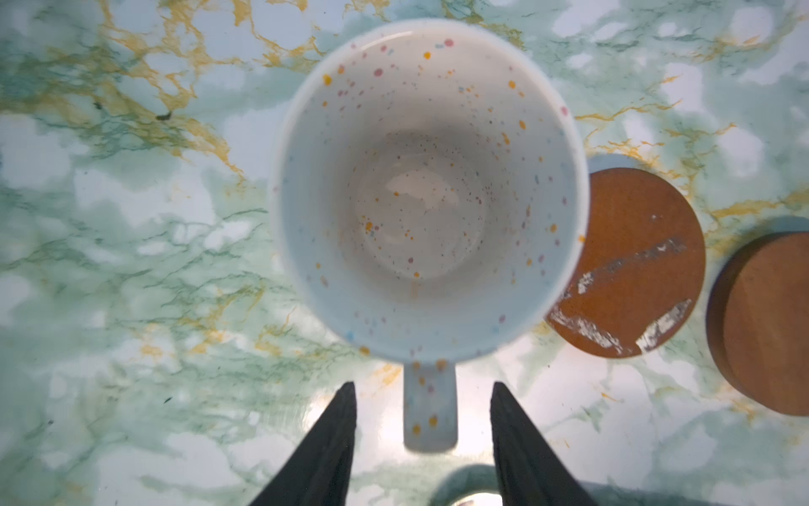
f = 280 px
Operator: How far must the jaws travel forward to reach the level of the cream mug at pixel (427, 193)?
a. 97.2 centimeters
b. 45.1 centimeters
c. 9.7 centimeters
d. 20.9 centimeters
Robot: c.
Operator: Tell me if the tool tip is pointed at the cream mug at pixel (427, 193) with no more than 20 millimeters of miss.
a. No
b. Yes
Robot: a.
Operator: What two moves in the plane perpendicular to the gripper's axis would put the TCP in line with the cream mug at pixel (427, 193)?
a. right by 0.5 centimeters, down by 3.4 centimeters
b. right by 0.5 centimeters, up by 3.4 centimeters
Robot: b.
